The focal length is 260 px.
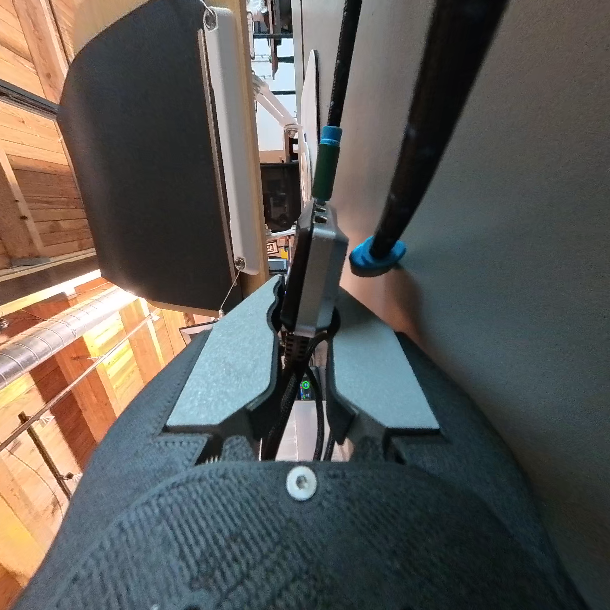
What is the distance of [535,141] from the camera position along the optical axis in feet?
0.160

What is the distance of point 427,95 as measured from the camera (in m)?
0.038

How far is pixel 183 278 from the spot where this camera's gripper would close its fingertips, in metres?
0.227

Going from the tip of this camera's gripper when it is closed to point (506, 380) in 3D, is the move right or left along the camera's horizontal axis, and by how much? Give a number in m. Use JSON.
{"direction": "right", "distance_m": 0.047}

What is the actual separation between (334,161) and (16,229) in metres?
3.629

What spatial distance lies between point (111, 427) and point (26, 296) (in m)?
2.223

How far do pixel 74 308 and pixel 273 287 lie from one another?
308.5cm

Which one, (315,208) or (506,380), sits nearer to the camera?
(506,380)

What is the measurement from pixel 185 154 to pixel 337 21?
0.171m

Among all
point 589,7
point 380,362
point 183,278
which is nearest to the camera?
point 589,7

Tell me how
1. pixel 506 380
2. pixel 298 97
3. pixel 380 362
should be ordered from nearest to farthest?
pixel 506 380, pixel 380 362, pixel 298 97

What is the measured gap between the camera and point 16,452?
2397 millimetres

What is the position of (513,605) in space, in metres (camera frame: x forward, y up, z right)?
(0.037, -0.044, 0.030)

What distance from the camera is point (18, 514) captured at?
2.041 meters

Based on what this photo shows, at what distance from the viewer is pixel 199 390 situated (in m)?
0.072

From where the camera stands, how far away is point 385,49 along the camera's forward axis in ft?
0.350

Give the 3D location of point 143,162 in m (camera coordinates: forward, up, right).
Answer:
(0.293, 0.163, -0.185)

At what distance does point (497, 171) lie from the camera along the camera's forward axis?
58 mm

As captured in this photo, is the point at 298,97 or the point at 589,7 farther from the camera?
the point at 298,97

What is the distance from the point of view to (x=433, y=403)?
0.069 metres

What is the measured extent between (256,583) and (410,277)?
3.77 inches

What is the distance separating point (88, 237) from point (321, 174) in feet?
15.257

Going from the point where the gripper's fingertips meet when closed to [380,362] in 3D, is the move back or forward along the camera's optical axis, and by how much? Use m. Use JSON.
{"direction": "back", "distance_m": 0.071}

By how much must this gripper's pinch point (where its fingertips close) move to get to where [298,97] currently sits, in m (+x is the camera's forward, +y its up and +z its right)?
(0.302, 0.354, -0.011)

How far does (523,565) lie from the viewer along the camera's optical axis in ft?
0.134

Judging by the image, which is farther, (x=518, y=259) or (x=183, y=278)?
(x=183, y=278)

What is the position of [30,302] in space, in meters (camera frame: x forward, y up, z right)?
(1.582, 0.013, -1.698)
